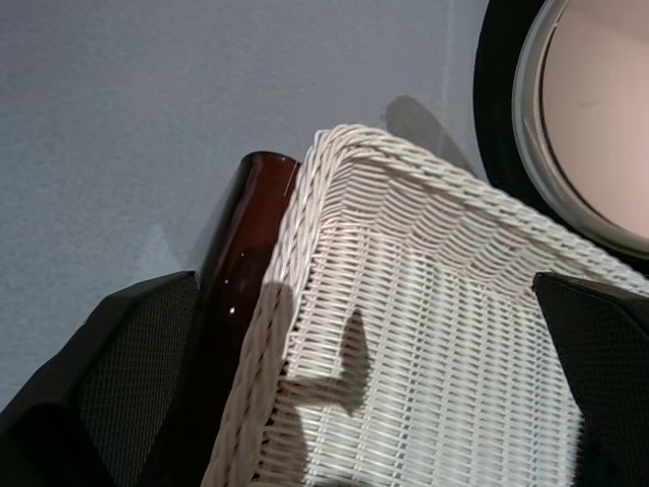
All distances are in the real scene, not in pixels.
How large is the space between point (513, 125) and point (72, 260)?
1.835 ft

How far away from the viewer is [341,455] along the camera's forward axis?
0.216 meters

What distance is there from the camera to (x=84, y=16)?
66.7 cm

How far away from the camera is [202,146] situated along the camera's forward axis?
0.641 meters

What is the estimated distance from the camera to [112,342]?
2.78 inches

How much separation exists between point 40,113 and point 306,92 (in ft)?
1.405

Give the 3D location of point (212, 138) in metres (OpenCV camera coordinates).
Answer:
(-0.182, -0.177, 0.650)

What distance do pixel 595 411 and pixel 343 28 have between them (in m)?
0.867

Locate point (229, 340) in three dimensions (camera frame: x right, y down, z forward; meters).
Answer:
(-0.049, 0.049, 0.207)

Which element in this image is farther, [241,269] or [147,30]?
[147,30]

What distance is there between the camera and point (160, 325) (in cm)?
8.9

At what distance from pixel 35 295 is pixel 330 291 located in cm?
46.8

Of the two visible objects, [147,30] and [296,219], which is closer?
[296,219]

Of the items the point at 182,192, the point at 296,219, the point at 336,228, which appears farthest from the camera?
the point at 182,192

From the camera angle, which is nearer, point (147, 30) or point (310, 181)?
point (310, 181)

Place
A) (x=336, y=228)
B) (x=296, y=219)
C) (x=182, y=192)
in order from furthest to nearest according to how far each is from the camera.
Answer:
(x=182, y=192), (x=336, y=228), (x=296, y=219)

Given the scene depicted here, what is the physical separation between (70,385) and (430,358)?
22.6cm

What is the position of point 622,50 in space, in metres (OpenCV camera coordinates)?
(0.210, -0.138, 0.277)

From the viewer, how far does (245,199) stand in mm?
240

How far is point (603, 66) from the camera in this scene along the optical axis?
0.925ft

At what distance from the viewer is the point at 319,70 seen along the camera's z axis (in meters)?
0.754

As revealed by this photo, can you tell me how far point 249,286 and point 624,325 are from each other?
0.175 metres

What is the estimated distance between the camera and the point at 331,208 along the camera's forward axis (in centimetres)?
24.4
